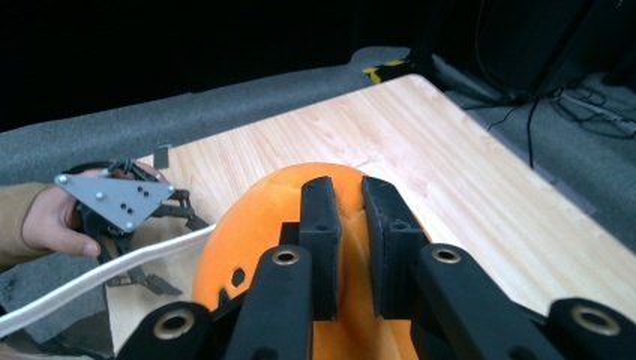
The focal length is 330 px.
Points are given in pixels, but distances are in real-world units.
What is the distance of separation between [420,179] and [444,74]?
1383 millimetres

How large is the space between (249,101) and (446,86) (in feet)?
3.284

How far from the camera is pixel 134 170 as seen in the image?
315mm

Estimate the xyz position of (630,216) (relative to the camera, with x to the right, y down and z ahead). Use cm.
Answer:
(118.2, 14.0, 122.3)

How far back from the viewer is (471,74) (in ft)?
5.304

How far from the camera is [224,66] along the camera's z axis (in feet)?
4.700

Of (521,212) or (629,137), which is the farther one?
(629,137)

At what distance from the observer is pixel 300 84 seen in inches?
61.94

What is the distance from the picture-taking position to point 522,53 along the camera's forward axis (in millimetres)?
1405

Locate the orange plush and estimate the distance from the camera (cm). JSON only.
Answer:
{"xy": [263, 224], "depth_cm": 10.8}

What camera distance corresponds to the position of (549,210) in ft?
1.488

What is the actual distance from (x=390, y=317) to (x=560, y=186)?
155.3cm

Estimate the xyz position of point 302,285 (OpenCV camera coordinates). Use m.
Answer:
(-0.003, 0.020, 0.061)

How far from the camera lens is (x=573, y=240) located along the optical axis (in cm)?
42.6

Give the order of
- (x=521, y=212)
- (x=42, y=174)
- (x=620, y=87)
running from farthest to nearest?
(x=620, y=87) > (x=42, y=174) > (x=521, y=212)

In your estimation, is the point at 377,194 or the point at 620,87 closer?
the point at 377,194

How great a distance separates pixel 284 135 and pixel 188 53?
1027 mm

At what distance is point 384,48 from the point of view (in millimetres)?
1772
